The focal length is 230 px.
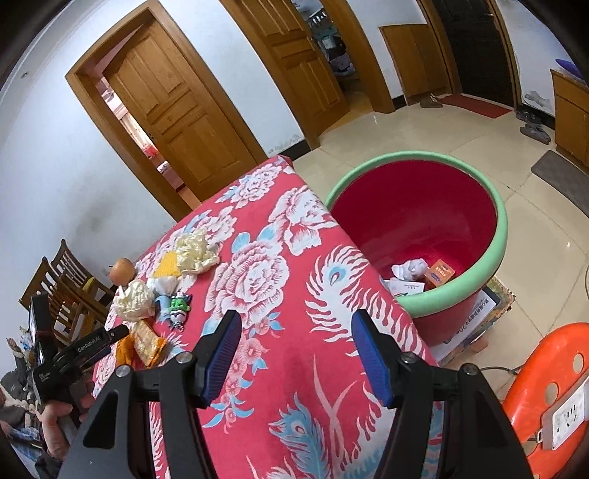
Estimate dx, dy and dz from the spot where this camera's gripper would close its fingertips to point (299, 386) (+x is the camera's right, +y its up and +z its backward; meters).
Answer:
(0.002, -0.056, -0.013)

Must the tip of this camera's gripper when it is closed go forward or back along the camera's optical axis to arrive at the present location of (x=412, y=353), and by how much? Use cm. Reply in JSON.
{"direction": "back", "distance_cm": 5.3}

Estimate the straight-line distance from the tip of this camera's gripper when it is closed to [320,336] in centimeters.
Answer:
4.4

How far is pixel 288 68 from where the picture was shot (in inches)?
59.42

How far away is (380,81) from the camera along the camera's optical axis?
1521mm

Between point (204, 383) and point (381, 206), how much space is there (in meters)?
0.351

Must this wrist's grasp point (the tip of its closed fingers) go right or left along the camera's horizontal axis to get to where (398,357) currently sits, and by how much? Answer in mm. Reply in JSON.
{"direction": "right", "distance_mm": 39}

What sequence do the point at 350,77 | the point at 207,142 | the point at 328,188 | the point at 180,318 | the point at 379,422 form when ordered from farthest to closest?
the point at 350,77 → the point at 207,142 → the point at 328,188 → the point at 180,318 → the point at 379,422

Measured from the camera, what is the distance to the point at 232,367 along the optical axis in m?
0.177

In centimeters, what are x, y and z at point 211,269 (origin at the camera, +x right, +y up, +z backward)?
(-11.4, -1.8, -29.0)

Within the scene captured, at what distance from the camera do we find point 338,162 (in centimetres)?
147.4

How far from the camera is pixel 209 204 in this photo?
45.9 centimetres

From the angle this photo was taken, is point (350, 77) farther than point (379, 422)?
Yes

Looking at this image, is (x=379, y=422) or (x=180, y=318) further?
(x=180, y=318)

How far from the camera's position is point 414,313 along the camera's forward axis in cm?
15.8

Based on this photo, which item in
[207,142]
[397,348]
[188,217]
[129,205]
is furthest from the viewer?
[207,142]

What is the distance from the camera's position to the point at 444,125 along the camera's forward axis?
1225 mm

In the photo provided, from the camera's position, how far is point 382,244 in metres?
0.401

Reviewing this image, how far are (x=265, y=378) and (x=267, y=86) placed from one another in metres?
1.844

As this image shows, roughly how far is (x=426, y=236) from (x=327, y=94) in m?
2.252

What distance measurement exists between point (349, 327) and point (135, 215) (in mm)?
2114

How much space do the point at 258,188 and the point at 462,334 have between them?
0.459m

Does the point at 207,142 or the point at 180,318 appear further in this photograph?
the point at 207,142

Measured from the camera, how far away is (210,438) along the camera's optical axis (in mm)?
135

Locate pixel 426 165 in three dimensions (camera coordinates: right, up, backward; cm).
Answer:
(18.8, 13.0, -26.8)

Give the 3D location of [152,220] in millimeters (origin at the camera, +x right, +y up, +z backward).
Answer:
(-1278, 323, -1717)

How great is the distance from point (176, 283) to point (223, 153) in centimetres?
187.5
